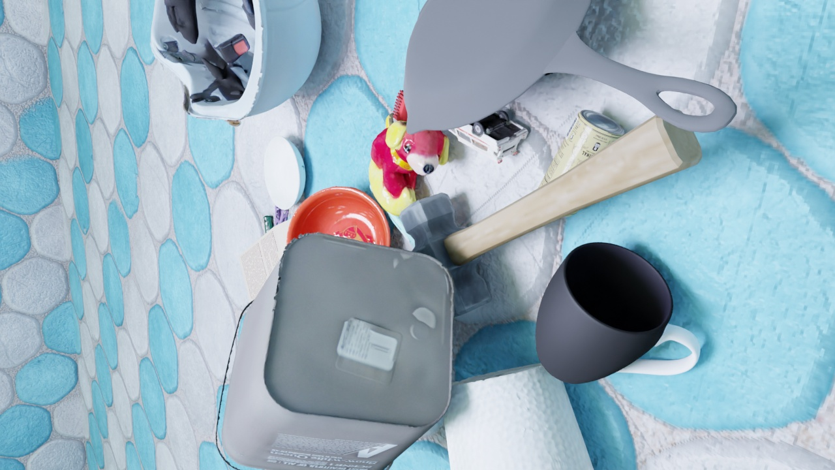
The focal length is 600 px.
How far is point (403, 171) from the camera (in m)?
0.602
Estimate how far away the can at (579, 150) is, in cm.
47.7
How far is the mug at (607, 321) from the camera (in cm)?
46.0
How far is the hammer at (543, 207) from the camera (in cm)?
47.9
